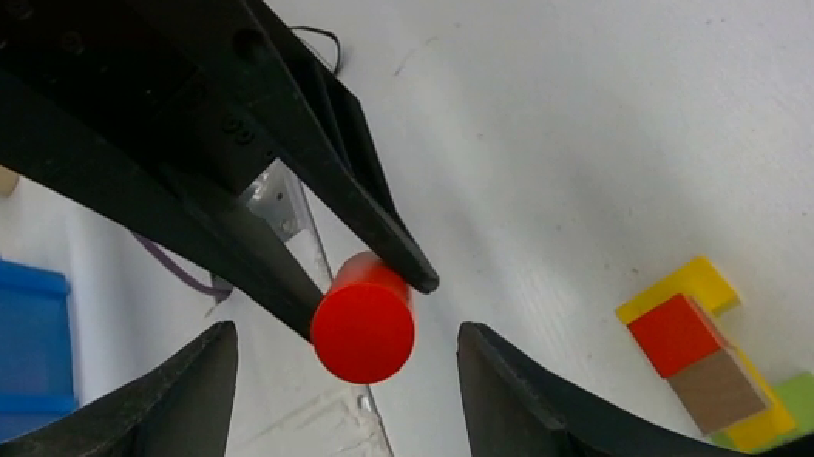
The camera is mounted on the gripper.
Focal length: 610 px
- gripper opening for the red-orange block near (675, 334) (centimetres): 3
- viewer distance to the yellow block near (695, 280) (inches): 11
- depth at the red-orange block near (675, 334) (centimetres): 23
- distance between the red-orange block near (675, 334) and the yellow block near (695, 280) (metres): 0.07
